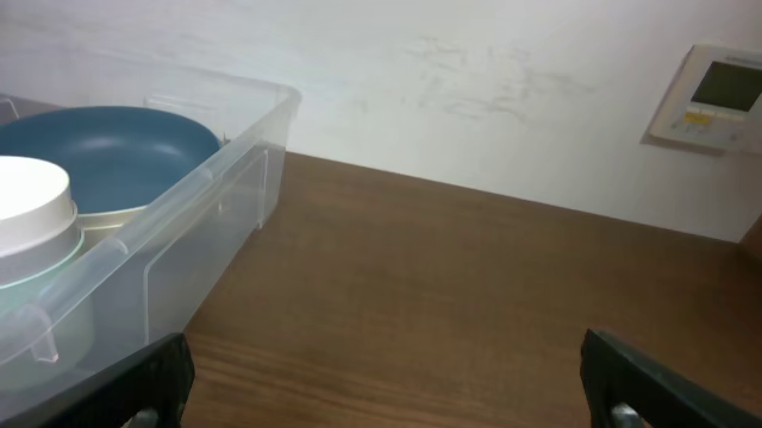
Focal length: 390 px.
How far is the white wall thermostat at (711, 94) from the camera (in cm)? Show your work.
Physical size ≈ 13.1 cm
Opposite edges: (702, 145), (720, 48)
Size in the image = √((720 - 702)² + (145 - 48)²) = 99 px
Distance = focal length · physical size / size in the image = 390 · 13.1 / 99 = 51.6 cm
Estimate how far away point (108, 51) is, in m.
0.58
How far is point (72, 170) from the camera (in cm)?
39.2
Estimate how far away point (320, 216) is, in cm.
47.3
